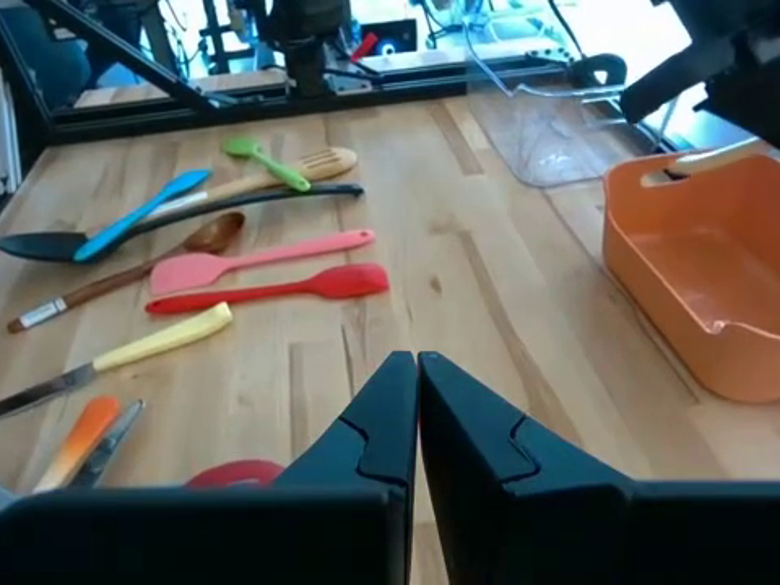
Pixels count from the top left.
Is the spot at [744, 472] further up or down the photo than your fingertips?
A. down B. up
A
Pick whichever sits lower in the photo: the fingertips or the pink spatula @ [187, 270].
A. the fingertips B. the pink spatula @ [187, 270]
A
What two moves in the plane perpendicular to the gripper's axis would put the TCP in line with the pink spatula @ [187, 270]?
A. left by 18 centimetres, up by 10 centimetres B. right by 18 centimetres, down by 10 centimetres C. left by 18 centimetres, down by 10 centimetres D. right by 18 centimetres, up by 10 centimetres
C
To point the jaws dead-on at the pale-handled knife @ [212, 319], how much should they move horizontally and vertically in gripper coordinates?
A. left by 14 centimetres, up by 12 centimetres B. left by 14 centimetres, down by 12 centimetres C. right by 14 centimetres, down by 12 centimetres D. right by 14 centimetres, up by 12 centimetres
B
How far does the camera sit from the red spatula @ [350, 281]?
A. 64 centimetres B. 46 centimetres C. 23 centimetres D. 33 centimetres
B
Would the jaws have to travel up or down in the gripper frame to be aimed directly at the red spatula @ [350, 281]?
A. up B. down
B
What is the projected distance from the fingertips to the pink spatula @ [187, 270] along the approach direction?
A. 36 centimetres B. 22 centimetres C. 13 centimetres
A
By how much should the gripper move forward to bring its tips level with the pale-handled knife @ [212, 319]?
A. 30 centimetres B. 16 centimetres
A
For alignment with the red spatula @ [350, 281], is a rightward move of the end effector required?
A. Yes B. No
B
